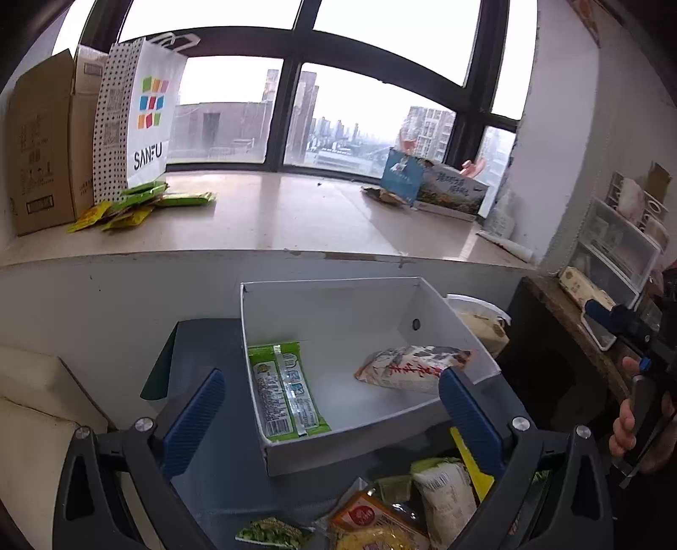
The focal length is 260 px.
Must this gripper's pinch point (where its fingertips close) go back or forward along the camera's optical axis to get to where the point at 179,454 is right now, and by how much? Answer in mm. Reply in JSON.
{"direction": "back", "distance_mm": 69}

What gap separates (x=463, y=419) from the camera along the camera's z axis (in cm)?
8.2

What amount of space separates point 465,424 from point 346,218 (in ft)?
1.65

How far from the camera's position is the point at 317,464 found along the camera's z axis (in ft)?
0.81

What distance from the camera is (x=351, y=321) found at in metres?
0.42

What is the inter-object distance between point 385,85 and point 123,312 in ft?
3.36

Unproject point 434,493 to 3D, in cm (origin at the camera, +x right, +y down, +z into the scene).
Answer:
(9.8, 19.4, 18.4)

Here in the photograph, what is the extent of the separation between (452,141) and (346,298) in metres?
0.95

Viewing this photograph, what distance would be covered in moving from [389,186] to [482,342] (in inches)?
25.50

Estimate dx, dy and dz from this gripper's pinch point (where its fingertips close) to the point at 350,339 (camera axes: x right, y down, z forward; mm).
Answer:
(28, 44, 306)

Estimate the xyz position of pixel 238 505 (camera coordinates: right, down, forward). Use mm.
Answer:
(-104, 230, 196)

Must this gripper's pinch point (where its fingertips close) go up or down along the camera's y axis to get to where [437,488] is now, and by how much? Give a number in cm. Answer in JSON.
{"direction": "down", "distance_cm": 15.5}

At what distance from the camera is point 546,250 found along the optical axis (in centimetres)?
59.7

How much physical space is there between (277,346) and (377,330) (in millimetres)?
178

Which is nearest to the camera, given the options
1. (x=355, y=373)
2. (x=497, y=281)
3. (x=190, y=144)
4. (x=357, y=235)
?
(x=355, y=373)

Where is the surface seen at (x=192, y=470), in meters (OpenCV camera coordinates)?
(-0.162, 0.202, 0.214)

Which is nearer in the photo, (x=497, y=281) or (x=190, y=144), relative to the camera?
(x=497, y=281)

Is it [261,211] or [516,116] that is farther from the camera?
[516,116]

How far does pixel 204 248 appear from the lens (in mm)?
339

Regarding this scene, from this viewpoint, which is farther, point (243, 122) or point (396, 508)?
point (243, 122)

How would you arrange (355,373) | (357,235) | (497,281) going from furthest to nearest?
(497,281) → (357,235) → (355,373)

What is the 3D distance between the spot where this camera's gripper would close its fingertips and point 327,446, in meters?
0.13

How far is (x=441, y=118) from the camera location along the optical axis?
2.710 feet

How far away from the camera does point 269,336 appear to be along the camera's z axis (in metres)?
0.38

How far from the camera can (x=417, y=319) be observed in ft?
1.41

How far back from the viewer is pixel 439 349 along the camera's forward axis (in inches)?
12.61

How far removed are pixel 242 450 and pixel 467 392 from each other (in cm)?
27.6
